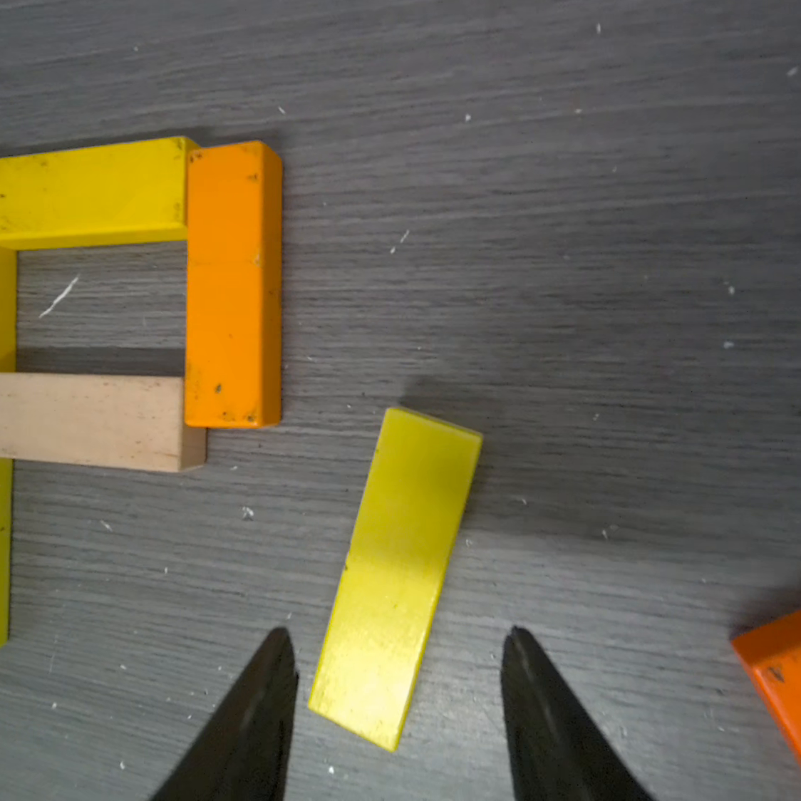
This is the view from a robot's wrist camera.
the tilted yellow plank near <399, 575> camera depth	13.8 centimetres.
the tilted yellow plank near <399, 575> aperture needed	2.9 centimetres.
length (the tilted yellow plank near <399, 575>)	8.9 centimetres.
